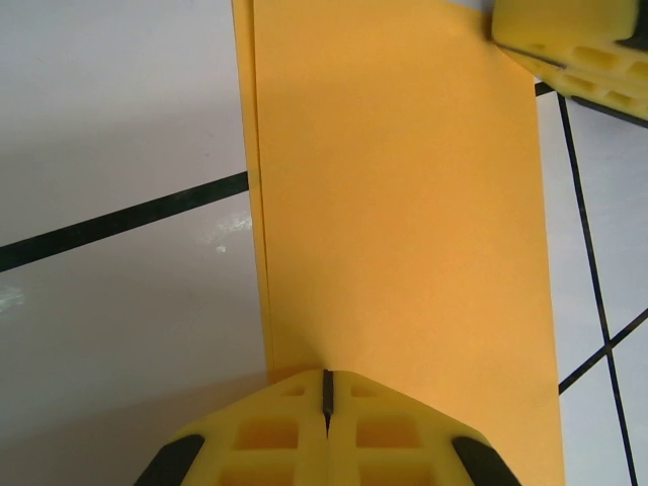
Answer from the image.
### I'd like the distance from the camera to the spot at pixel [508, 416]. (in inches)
About 5.0 in

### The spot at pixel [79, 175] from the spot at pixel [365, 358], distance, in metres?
About 0.074 m

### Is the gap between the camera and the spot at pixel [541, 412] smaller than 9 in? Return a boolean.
True

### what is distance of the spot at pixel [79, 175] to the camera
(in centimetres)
About 7.1 cm

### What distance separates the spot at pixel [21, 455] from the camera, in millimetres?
About 69 mm

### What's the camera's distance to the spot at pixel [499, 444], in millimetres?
About 125 mm

